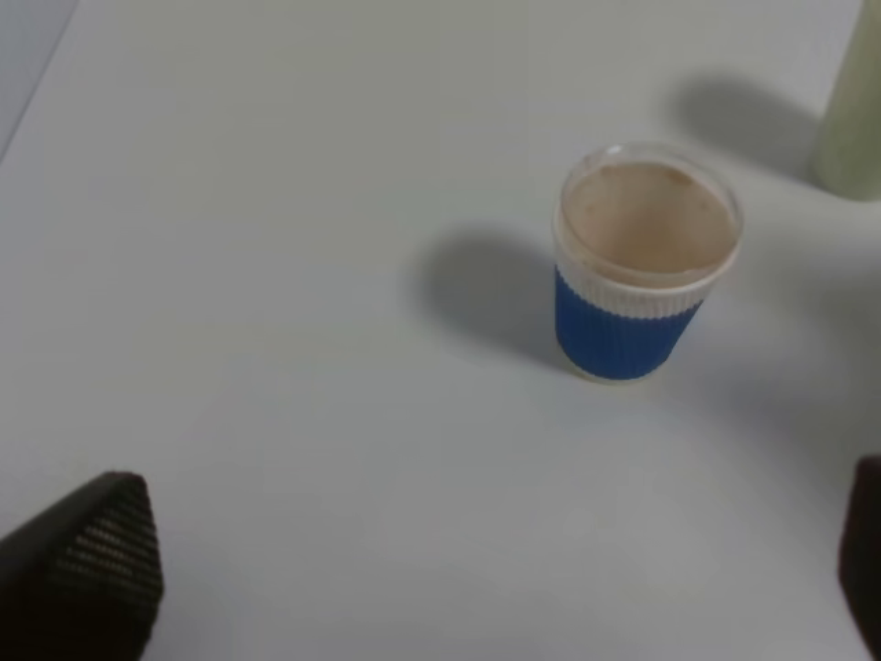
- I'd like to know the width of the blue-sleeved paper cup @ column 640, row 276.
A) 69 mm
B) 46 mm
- A)
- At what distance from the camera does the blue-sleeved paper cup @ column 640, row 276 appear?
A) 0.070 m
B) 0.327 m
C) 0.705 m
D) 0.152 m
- B)
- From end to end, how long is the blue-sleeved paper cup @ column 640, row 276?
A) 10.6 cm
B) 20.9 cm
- A)
